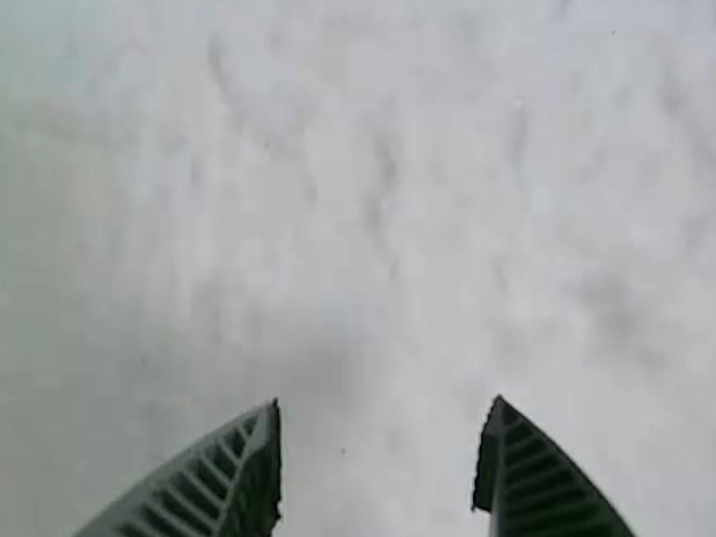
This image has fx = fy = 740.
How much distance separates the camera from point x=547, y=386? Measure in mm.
I'd estimate 152 mm.
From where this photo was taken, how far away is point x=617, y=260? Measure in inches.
Close to 6.0 in.
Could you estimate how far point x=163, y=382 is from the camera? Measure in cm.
I'd say 15.9 cm.
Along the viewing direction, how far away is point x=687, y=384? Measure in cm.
Roughly 15.0 cm from the viewpoint.
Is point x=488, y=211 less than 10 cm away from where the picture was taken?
nope
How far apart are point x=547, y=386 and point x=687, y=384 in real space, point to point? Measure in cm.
2.6 cm
